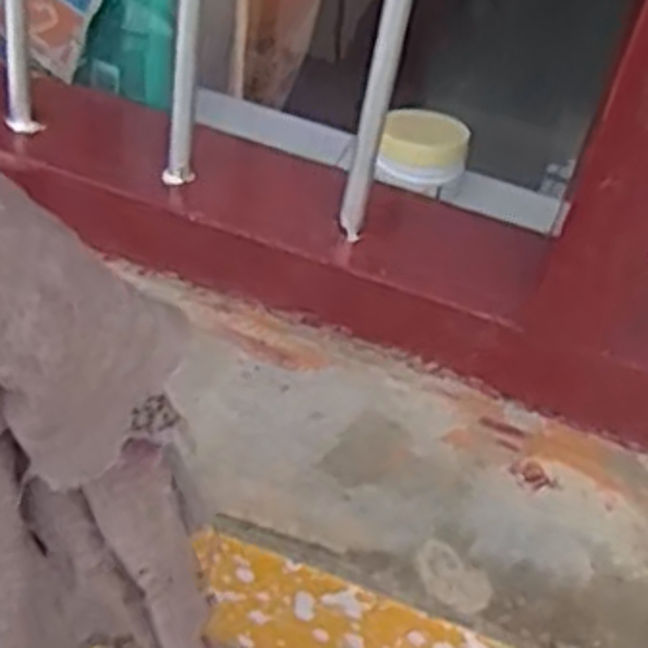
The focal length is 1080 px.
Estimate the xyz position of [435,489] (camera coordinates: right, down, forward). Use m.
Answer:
(0.052, 0.077, 0.511)

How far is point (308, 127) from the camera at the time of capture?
2.437 feet

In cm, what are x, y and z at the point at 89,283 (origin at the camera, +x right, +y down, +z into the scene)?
(-5.9, -1.0, 26.9)

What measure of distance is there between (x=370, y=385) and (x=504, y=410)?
6.9 centimetres

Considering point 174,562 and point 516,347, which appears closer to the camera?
point 174,562

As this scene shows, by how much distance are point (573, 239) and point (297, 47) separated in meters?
0.419

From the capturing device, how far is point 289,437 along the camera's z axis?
0.522m

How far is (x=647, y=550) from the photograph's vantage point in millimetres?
507

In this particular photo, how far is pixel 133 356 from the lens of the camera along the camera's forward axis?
10.87 inches

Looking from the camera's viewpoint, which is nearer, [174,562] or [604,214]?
[174,562]

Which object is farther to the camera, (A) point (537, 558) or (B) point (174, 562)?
(A) point (537, 558)

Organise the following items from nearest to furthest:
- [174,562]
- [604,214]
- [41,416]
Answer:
[41,416] < [174,562] < [604,214]

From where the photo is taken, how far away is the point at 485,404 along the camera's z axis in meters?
0.555

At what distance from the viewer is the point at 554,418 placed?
1.829 ft

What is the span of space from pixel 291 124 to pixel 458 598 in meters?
0.378

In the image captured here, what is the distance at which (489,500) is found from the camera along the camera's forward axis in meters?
0.510

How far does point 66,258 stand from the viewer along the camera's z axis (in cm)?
26.6

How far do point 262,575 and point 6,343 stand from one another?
27.2cm

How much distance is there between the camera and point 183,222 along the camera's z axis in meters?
0.566

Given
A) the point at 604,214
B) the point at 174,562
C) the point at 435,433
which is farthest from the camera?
the point at 435,433

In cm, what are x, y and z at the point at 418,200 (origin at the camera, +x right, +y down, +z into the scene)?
(5.3, -7.1, 62.0)

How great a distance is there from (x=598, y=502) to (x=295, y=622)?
6.06 inches

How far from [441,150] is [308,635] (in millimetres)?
302
